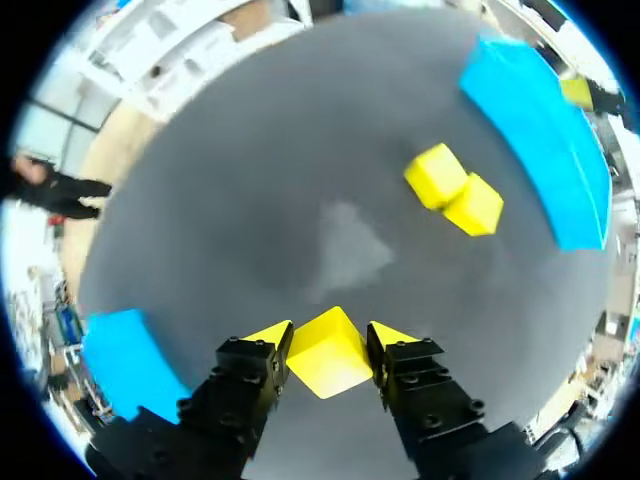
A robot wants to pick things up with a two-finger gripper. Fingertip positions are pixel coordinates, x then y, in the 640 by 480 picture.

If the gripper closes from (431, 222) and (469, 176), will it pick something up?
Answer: Yes

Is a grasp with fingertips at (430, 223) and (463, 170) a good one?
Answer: Yes

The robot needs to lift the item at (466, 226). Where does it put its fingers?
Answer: [[410, 155], [476, 243]]

